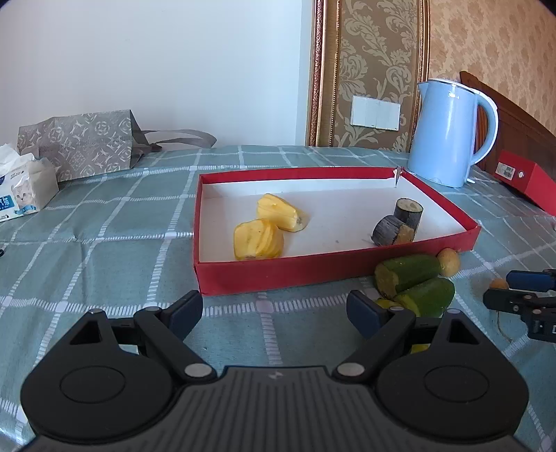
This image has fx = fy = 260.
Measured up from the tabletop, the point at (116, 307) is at zero centimetres.
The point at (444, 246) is two centimetres above the tabletop.
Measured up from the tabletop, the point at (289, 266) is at three centimetres.
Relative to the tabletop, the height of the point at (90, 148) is six centimetres.
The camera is fifteen centimetres above the tabletop.
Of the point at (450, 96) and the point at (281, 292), the point at (450, 96) is higher.
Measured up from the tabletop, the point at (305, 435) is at ten centimetres.
